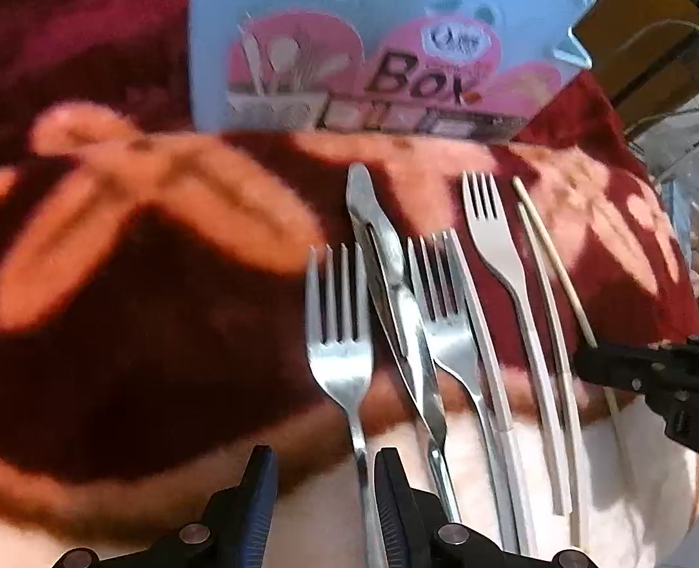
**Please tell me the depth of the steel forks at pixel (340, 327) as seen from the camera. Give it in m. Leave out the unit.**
0.143

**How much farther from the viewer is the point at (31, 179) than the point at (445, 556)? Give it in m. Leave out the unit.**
0.065

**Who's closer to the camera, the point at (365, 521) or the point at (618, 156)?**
point at (365, 521)

